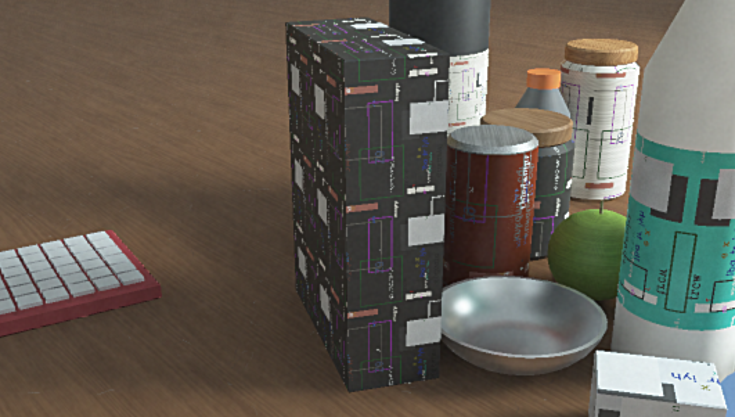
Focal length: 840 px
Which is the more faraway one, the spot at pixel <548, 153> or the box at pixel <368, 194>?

spot at pixel <548, 153>

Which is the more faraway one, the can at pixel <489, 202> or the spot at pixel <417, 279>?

can at pixel <489, 202>

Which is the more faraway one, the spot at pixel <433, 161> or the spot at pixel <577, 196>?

spot at pixel <577, 196>

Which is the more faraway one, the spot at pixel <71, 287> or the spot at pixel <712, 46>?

spot at pixel <71, 287>

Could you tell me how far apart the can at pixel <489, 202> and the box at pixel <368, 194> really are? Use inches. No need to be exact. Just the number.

6

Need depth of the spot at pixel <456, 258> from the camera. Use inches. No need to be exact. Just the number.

24

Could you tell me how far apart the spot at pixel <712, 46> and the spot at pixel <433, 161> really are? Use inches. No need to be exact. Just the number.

6

